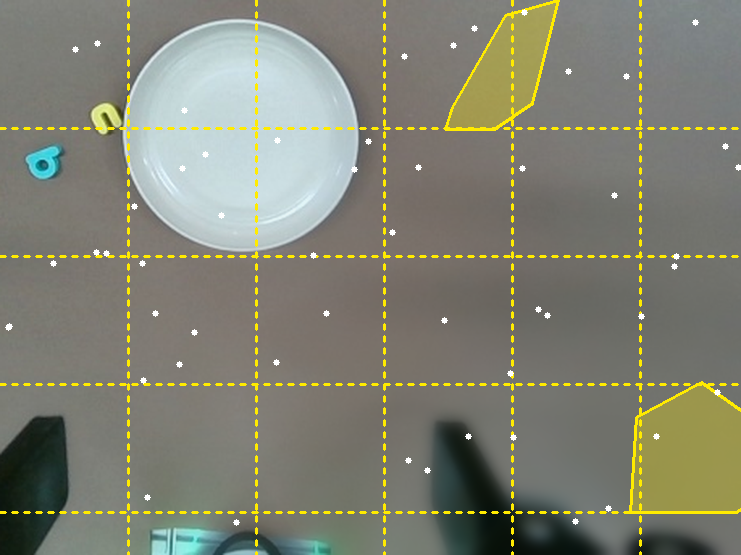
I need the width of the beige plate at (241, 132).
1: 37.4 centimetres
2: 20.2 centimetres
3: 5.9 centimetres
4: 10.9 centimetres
2: 20.2 centimetres
